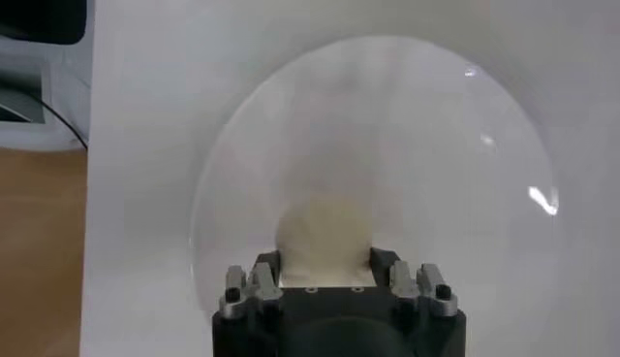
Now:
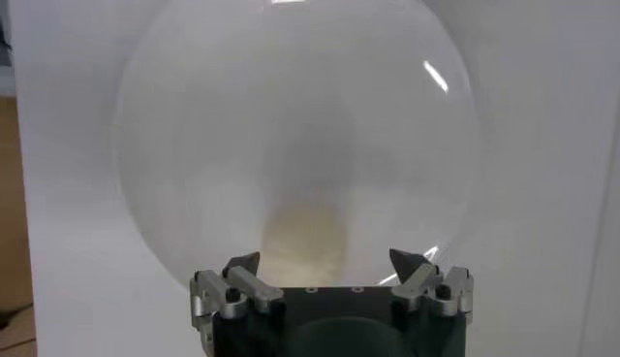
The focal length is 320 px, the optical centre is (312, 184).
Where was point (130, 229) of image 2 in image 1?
[192, 322]
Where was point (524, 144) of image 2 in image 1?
[599, 221]
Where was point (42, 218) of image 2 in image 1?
[98, 311]
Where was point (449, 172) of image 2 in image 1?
[528, 254]
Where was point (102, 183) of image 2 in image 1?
[166, 271]
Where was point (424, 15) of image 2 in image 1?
[503, 98]
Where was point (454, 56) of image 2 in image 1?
[534, 138]
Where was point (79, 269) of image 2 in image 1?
out of view
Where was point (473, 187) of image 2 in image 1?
[551, 269]
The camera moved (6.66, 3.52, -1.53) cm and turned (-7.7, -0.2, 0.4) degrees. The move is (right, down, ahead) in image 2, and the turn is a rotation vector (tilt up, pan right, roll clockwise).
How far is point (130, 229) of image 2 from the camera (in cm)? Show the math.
Same point in image 1: (192, 322)
Lens distortion: small
Without the rotation = (192, 322) rotated by (7.7, 0.2, -0.4) degrees = (200, 274)
Parallax in x = 200 − 130 = 70 px
Pixels from centre = 200 − 312 = -112 px
Depth = (focal length × move right − pixels from centre × move ahead) / parallax = (320 × 6.66 − (-112) × (-1.53)) / 70 = (2131.2 − 171.36) / 70 = 1959.84 / 70 = 28.0 cm
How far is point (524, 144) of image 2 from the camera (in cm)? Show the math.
Same point in image 1: (599, 221)
Lens distortion: small
Without the rotation = (599, 221) rotated by (7.7, 0.2, -0.4) degrees = (599, 176)
Parallax in x = 599 − 524 = 75 px
Pixels from centre = 599 − 312 = 287 px
Depth = (focal length × move right − pixels from centre × move ahead) / parallax = (320 × 6.66 − 287 × (-1.53)) / 75 = (2131.2 − (-439.11)) / 75 = 2570.31 / 75 = 34.3 cm
